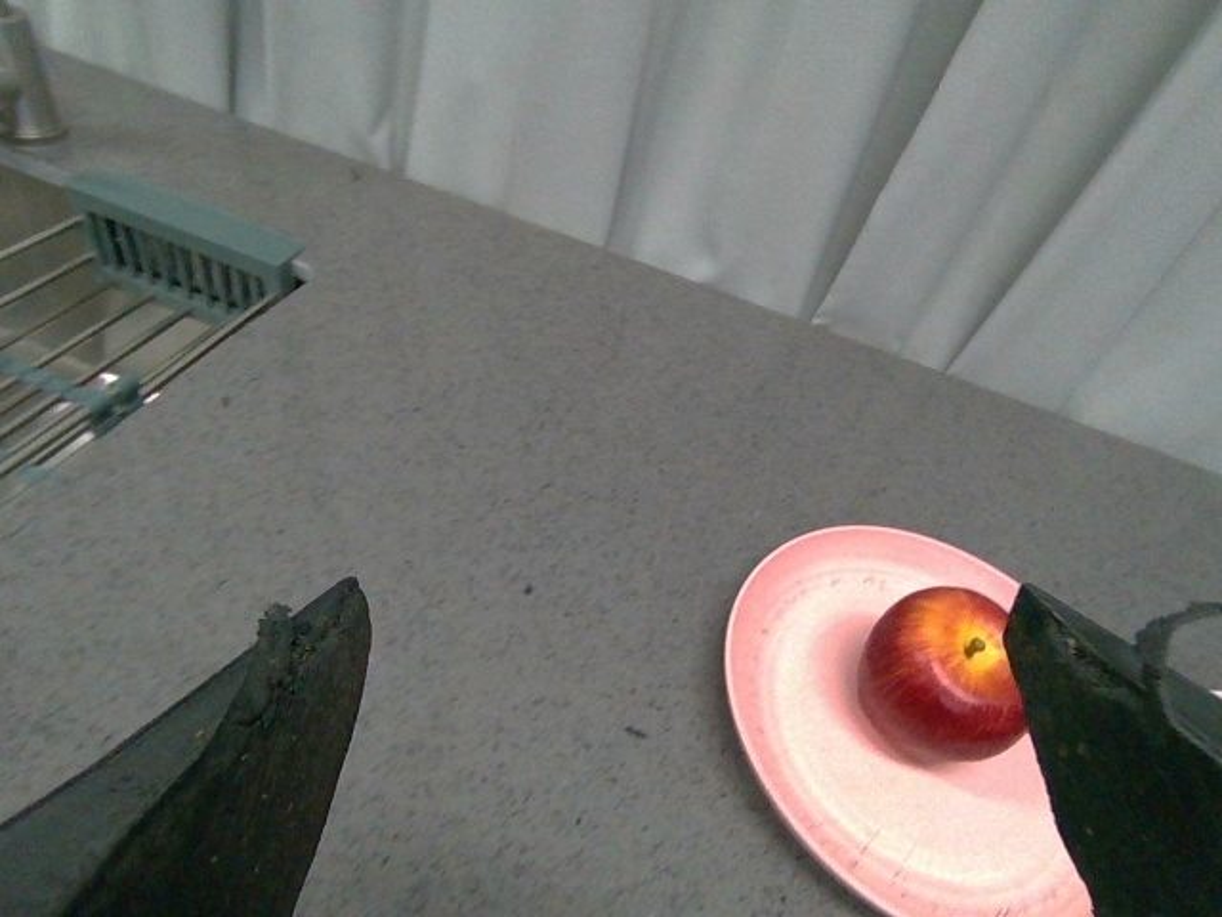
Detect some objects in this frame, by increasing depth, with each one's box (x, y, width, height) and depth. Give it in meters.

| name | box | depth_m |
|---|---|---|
| red apple | [857, 586, 168, 174] | 0.341 |
| pink plate | [726, 525, 364, 392] | 0.356 |
| white curtain | [19, 0, 1203, 472] | 0.574 |
| metal dish rack | [0, 174, 302, 328] | 0.630 |

